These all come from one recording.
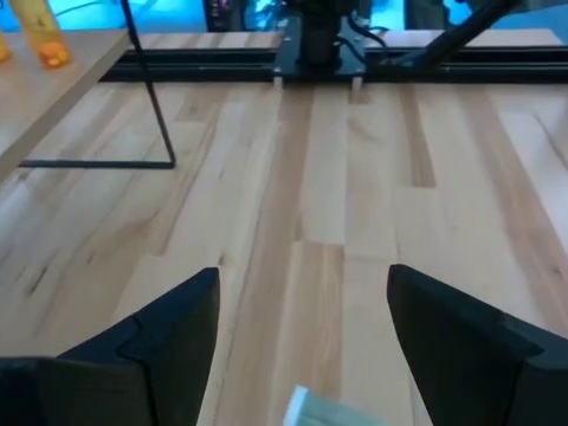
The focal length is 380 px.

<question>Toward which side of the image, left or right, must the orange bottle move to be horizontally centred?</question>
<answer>right</answer>
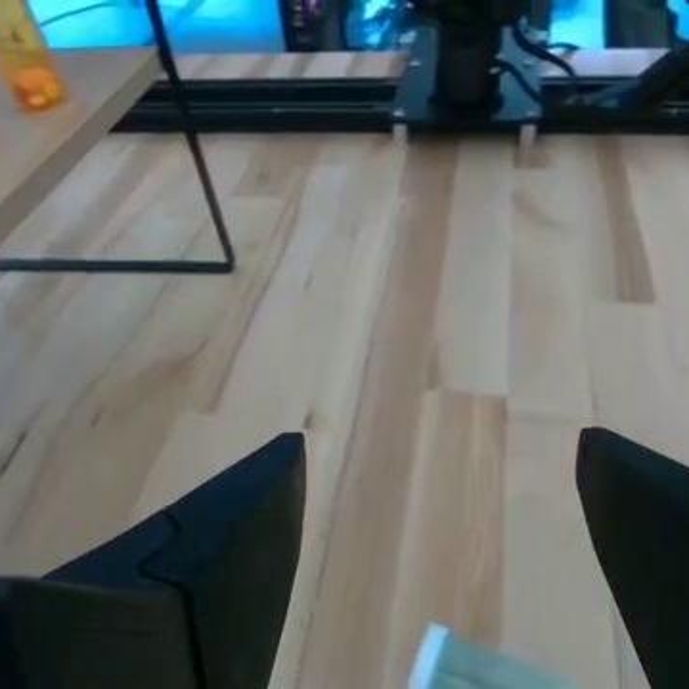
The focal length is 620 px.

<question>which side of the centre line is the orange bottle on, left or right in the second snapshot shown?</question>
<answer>left</answer>
